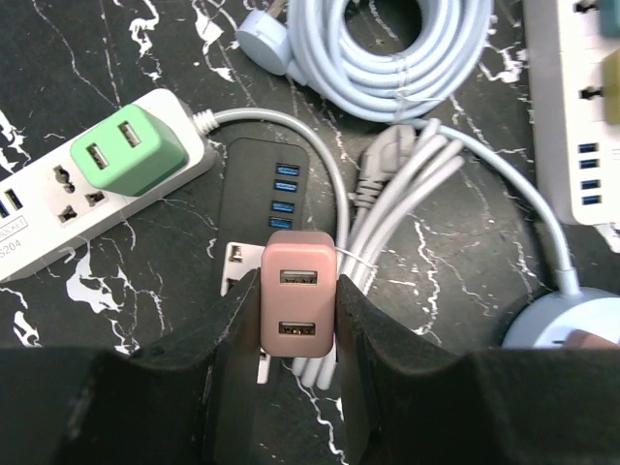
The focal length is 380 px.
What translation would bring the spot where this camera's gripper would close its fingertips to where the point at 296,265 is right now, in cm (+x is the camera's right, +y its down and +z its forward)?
(0.0, -0.9, -2.5)

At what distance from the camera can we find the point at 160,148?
175 mm

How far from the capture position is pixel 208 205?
0.250 metres

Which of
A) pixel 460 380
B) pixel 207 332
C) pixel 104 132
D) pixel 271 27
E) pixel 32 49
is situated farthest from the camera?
pixel 32 49

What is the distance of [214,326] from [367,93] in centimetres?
17.4

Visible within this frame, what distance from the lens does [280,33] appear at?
0.209 meters

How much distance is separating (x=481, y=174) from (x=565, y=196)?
0.050 metres

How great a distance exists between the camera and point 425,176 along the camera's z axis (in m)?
0.212

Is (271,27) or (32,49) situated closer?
(271,27)

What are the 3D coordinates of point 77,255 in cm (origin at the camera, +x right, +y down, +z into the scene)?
(-15.1, 1.3, 25.1)

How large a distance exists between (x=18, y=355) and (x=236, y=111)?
222mm

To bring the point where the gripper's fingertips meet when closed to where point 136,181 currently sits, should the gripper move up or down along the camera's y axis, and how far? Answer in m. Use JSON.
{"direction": "up", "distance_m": 0.046}

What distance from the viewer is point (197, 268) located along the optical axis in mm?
253

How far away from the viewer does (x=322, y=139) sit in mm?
247

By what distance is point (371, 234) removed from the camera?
0.221m

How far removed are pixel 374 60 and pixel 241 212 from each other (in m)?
0.114

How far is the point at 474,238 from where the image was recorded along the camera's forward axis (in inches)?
10.06

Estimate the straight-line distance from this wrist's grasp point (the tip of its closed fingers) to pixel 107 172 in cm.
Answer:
10.2

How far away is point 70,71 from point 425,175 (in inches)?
9.17

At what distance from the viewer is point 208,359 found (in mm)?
34

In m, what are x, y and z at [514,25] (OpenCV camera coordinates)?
(0.139, -0.138, 0.246)

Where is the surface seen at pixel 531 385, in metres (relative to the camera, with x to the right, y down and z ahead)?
(0.020, 0.013, 0.032)

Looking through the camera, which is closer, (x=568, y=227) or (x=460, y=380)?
(x=460, y=380)

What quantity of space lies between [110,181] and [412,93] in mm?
167

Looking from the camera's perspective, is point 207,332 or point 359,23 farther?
point 359,23

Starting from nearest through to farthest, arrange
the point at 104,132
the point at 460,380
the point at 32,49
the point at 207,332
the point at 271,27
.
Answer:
the point at 460,380 → the point at 207,332 → the point at 104,132 → the point at 271,27 → the point at 32,49

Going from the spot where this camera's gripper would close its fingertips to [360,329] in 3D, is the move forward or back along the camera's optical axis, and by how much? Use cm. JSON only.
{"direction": "back", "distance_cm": 6.3}
